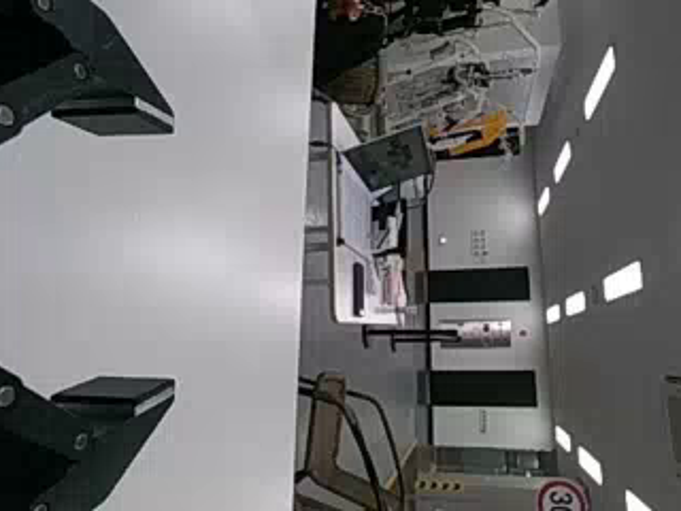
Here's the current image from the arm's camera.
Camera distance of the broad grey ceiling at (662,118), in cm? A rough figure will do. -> 364 cm
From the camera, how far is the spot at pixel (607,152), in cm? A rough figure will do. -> 506 cm
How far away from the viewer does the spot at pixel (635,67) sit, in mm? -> 4162 mm
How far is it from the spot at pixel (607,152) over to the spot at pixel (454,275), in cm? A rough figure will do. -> 388 cm
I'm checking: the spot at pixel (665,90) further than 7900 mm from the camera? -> No
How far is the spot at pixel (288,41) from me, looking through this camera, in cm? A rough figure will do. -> 64 cm
